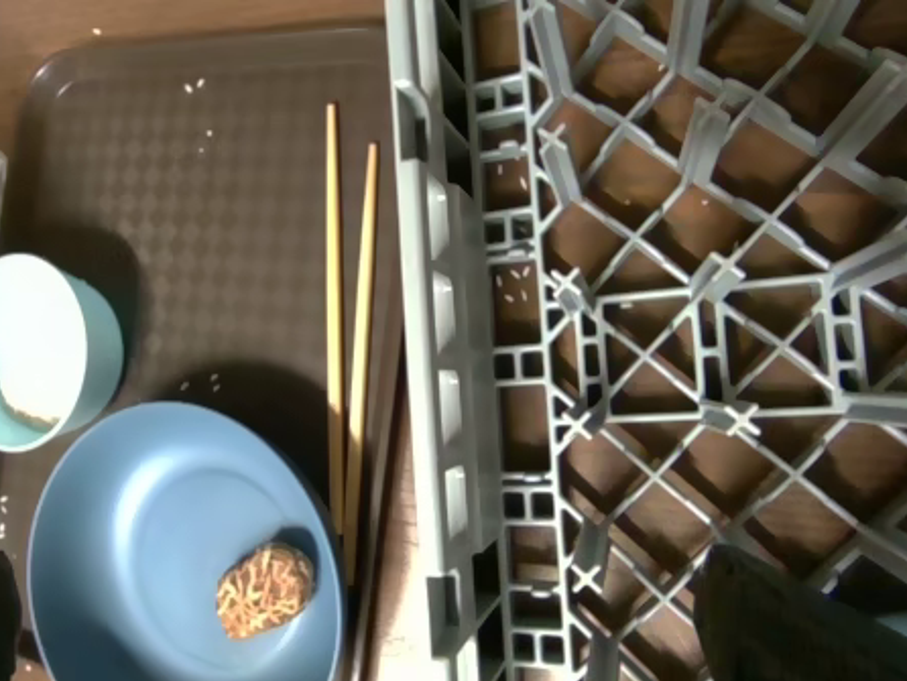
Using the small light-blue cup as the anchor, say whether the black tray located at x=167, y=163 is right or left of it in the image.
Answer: right
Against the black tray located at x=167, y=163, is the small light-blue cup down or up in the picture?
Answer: down
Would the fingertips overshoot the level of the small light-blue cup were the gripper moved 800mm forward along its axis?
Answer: yes
